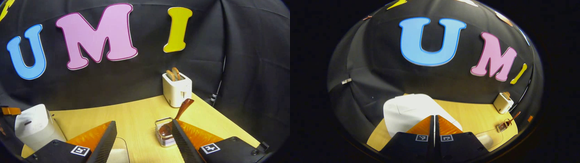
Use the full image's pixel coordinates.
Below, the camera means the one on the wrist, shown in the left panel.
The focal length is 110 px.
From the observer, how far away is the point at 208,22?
0.558 metres

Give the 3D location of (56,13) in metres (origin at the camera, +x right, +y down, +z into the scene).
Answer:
(-0.384, -0.333, 0.287)

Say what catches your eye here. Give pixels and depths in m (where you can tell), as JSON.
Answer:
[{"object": "wooden table", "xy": [131, 113], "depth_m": 0.614}, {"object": "white toaster", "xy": [177, 88], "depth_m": 0.562}, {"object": "wooden spoon", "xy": [178, 113], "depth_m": 0.397}, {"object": "wire chopstick holder", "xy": [165, 139]}, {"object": "rice cooker", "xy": [32, 125]}]

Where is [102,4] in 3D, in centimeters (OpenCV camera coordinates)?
(-17.9, -37.1, 35.1)

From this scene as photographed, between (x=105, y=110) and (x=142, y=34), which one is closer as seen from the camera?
(x=142, y=34)

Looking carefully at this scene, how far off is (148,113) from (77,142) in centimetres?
55.3

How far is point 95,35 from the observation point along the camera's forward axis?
42.0 centimetres

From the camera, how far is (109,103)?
27.12 inches

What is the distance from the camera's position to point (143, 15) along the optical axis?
1.461ft

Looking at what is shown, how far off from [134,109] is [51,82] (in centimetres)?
52.3

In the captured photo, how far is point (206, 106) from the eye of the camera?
561 mm

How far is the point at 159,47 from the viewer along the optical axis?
0.584 m

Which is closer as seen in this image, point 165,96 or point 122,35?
point 122,35

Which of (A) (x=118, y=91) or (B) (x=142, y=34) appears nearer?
(B) (x=142, y=34)

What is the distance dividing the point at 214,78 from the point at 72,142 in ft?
2.975

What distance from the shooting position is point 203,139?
8.9 centimetres

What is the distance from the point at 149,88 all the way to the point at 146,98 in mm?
91

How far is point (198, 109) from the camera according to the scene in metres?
0.557
